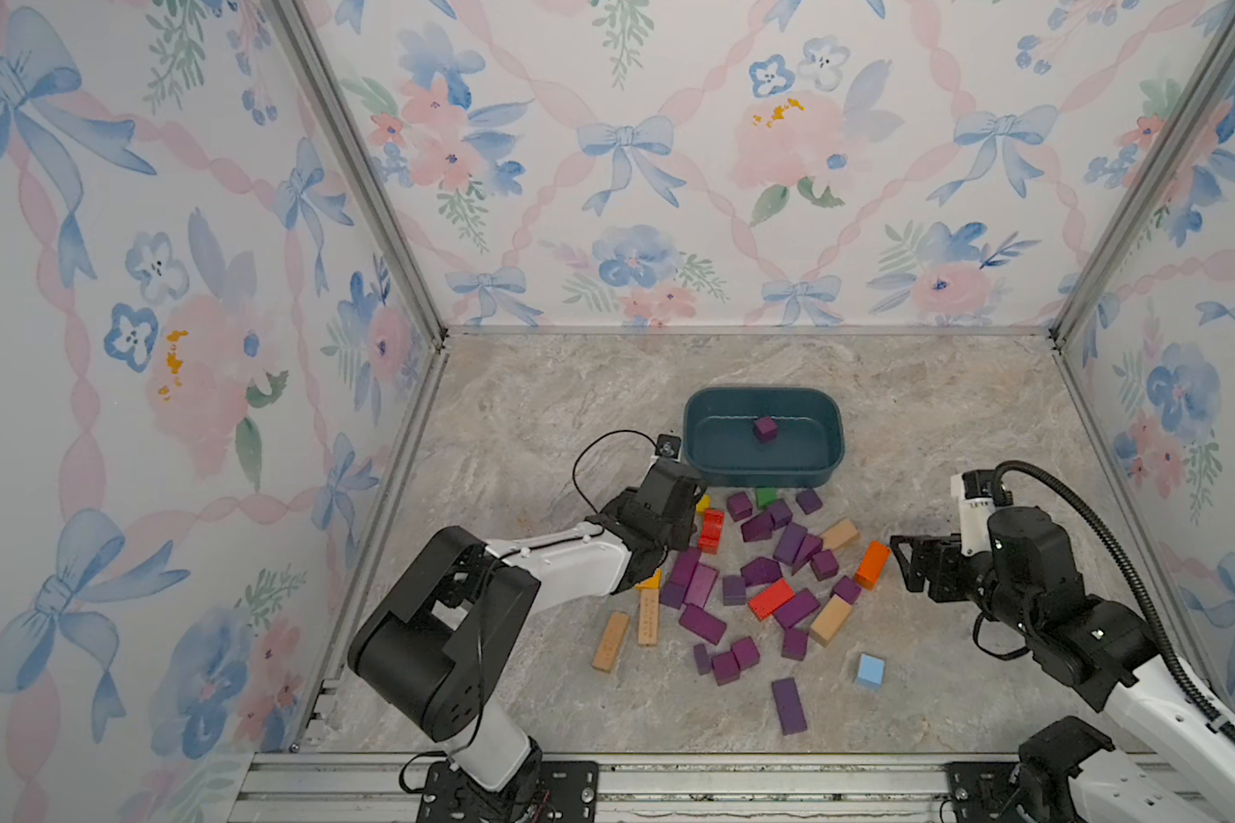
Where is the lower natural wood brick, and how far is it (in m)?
(832, 617), 0.874 m
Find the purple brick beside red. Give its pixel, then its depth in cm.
(792, 614), 89.5 cm
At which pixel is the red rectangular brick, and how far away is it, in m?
(764, 604), 0.899 m
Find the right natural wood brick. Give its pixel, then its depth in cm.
(844, 533), 96.3 cm
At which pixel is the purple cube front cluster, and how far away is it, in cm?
(746, 651), 84.3 cm
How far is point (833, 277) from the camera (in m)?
1.177
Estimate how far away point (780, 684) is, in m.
0.836
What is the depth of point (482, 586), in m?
0.514
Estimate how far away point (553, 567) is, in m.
0.536
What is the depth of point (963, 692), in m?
0.835
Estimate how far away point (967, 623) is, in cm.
89.3
